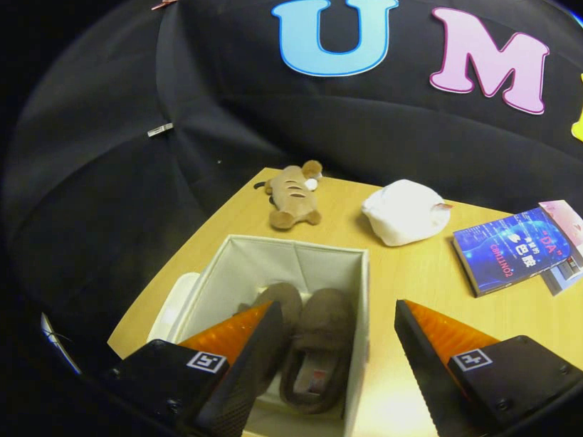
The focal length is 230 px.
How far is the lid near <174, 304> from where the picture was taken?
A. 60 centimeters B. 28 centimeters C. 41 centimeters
C.
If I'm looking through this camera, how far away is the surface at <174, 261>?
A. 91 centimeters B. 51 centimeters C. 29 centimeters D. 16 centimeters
B.
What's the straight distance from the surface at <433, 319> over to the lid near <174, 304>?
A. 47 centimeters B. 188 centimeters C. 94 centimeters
A.
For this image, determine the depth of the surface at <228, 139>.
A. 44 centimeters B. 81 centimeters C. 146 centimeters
B.
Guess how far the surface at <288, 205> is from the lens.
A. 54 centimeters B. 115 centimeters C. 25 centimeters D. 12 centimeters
A.
